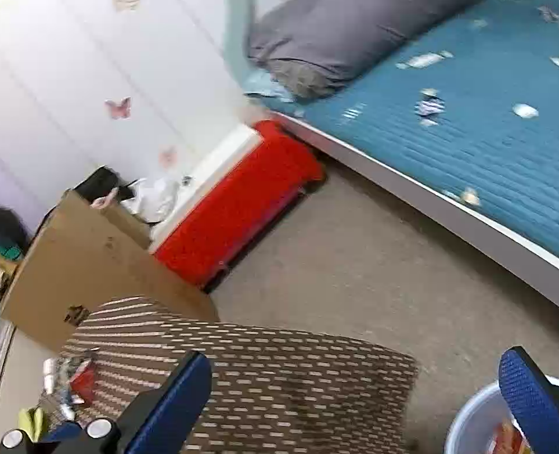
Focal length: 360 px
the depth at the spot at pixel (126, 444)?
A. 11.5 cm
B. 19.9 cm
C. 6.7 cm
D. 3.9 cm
C

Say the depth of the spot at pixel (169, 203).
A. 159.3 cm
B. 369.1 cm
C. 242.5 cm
A

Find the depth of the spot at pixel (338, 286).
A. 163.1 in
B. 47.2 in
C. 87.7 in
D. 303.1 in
B

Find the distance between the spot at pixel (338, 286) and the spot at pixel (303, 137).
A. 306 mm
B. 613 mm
B

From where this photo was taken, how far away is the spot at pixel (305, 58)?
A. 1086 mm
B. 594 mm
A

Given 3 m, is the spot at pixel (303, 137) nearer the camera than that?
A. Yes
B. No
A

